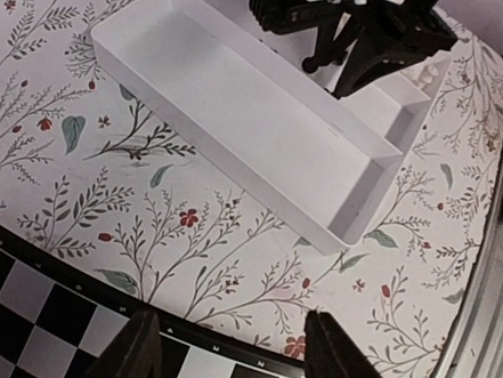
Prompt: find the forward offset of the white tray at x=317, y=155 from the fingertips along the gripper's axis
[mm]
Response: 220 millimetres

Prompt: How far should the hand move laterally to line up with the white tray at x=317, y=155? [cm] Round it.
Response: 7 centimetres to the right

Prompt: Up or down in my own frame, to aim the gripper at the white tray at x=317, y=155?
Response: down

